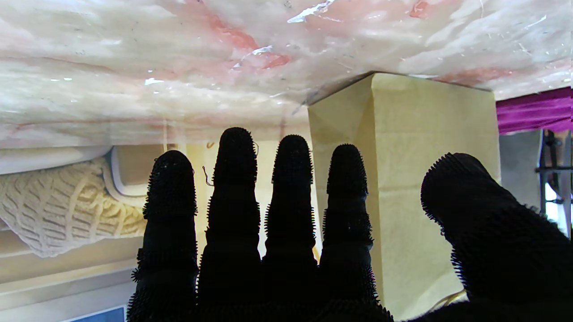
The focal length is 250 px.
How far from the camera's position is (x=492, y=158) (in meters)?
0.294

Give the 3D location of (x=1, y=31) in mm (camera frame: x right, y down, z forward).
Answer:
(-147, -69, 124)

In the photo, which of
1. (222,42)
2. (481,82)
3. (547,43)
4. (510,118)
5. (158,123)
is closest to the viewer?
(222,42)

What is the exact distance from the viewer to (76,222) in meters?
0.442

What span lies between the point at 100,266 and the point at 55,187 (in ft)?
0.560

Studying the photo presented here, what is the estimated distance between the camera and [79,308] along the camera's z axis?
1.282ft

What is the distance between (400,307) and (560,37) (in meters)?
0.253

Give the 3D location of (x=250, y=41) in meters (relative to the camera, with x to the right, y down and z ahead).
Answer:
(-0.021, -0.078, 0.155)

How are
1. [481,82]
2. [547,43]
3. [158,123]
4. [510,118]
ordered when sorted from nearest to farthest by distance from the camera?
[547,43] < [481,82] < [158,123] < [510,118]

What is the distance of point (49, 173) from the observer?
45.0 cm

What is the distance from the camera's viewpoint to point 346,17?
139mm

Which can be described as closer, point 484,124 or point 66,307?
point 484,124

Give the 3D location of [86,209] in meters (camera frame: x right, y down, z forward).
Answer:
(-0.369, 0.085, 0.457)

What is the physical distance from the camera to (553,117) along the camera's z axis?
420 mm

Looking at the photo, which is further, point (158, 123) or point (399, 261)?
point (158, 123)

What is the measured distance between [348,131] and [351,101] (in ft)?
0.096

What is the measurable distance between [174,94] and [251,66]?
0.296ft

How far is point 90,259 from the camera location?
1.400ft

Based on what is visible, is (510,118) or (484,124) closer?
(484,124)

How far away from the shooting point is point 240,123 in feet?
1.219

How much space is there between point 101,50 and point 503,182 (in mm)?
1115

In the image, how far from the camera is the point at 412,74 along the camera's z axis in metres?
0.230

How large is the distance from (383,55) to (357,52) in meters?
0.024
